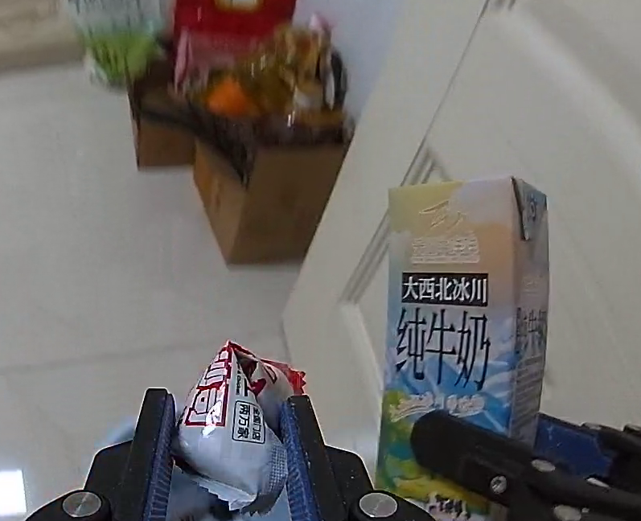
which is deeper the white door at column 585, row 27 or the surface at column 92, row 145 the surface at column 92, row 145
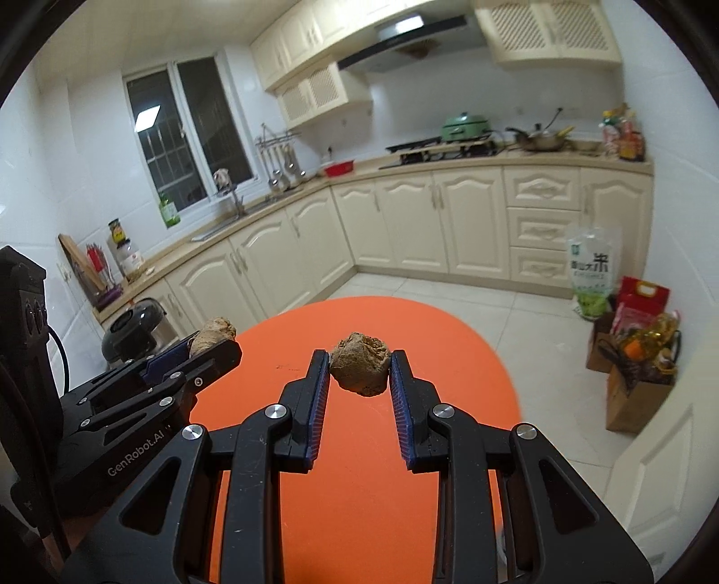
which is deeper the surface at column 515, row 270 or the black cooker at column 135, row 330 the surface at column 515, row 270
